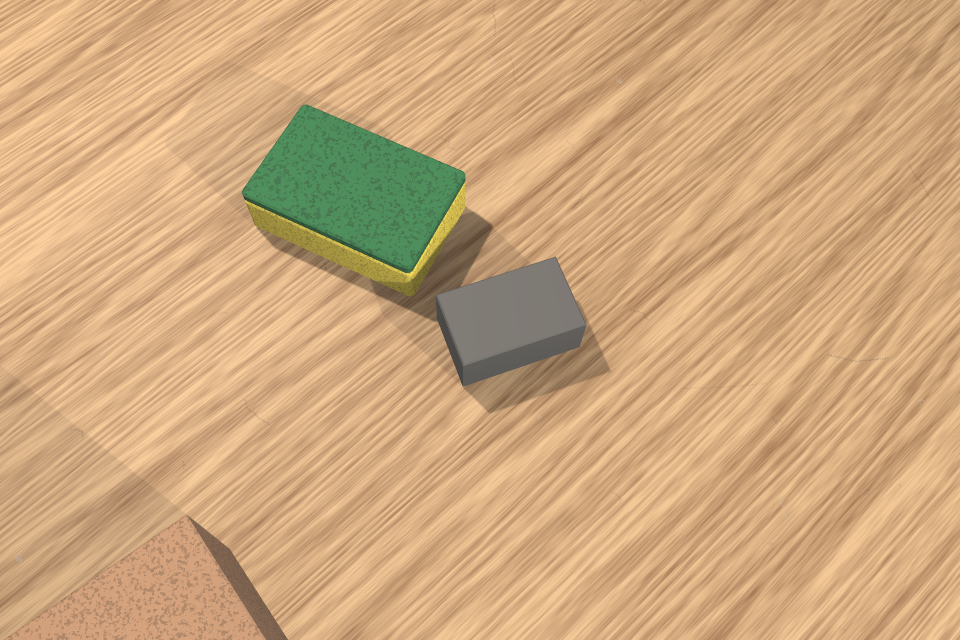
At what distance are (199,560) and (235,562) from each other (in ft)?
0.19

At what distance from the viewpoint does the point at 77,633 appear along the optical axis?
313 mm

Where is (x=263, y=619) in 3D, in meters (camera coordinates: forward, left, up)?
(0.345, 0.081, -0.112)

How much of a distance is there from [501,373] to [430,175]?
9.9 centimetres

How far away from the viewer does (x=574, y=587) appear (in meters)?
0.39

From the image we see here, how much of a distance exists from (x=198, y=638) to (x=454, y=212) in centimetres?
22.4

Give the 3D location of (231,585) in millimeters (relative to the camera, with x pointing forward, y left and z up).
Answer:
(321, 86, -92)

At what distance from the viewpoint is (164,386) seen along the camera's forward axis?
0.42 metres

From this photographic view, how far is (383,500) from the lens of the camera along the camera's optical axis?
404 millimetres

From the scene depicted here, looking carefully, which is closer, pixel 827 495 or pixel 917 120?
pixel 827 495

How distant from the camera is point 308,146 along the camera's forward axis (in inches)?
17.35

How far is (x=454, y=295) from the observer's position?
414 millimetres

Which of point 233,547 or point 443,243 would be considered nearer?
point 233,547

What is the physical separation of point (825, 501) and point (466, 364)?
169 millimetres

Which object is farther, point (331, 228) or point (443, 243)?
point (443, 243)

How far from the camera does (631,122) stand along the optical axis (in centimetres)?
48.8

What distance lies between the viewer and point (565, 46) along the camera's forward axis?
0.51 metres

